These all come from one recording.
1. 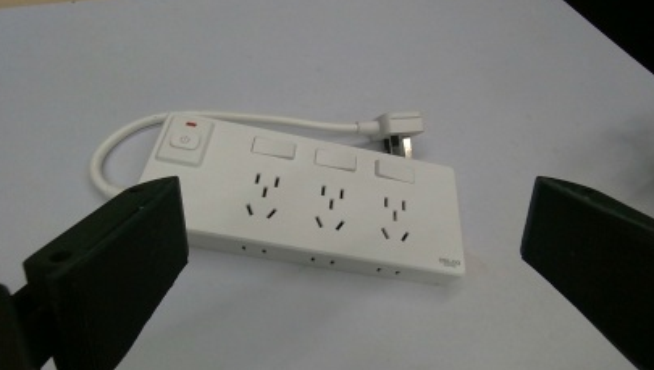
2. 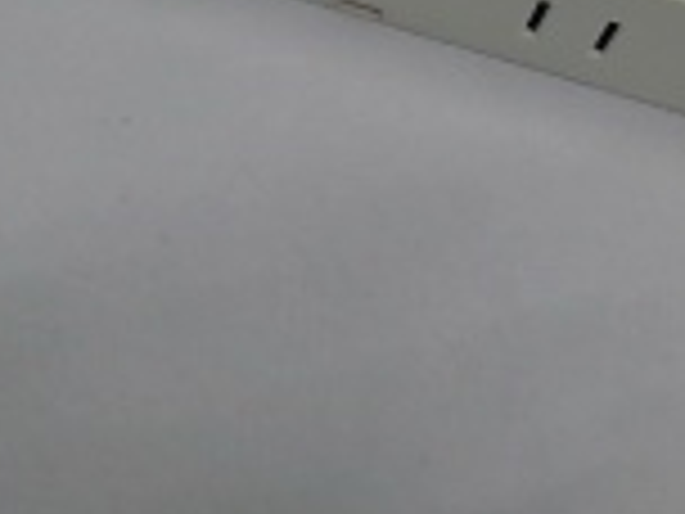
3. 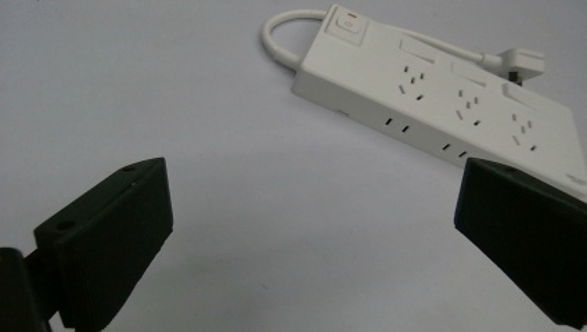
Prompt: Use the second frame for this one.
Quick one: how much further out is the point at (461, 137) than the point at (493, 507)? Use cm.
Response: 3.4 cm

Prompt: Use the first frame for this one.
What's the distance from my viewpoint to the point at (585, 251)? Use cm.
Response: 7.7 cm

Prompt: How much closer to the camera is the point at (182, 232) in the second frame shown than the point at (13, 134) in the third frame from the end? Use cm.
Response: 8.8 cm

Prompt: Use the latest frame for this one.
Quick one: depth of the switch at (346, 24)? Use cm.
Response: 22.5 cm

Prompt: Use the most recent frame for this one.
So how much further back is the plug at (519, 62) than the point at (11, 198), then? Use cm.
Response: 10.5 cm

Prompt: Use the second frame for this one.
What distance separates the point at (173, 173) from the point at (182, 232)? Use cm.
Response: 1.1 cm

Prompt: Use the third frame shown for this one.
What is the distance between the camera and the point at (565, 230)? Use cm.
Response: 6.5 cm

